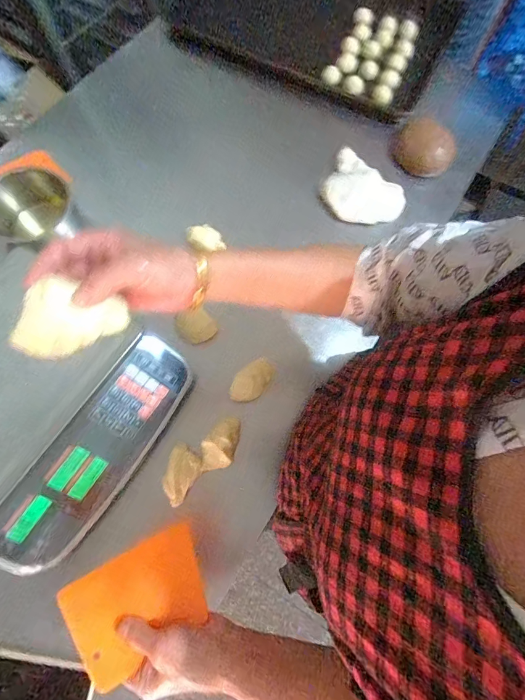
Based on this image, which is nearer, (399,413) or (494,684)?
(494,684)

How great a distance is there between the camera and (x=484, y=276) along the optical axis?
231 mm

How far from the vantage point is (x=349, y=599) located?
0.223 meters

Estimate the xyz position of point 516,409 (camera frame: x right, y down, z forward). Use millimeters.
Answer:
(134, 32, 179)

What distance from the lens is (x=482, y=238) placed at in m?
0.251

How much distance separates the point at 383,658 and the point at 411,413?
0.141 m

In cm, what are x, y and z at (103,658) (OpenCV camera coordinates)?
(-14.6, 28.6, 31.8)

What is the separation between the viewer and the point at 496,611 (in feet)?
0.517

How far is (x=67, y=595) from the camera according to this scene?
0.339m

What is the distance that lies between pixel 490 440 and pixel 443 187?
695 millimetres

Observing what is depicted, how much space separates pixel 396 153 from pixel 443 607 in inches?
30.08

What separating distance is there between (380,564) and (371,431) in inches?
3.23

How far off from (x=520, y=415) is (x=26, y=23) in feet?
5.413

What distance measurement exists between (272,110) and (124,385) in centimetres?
80.1

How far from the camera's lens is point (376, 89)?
2.449 feet

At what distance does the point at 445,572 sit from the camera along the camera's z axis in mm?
180

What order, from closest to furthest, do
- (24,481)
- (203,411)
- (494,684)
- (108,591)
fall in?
(494,684)
(108,591)
(24,481)
(203,411)

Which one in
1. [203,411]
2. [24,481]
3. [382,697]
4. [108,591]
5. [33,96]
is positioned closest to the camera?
[382,697]

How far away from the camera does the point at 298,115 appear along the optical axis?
0.789 m

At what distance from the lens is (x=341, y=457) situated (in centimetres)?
26.9

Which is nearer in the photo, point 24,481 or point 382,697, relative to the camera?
point 382,697

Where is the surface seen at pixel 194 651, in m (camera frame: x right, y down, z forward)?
(-0.063, 0.280, 0.318)

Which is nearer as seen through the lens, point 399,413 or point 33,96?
point 399,413
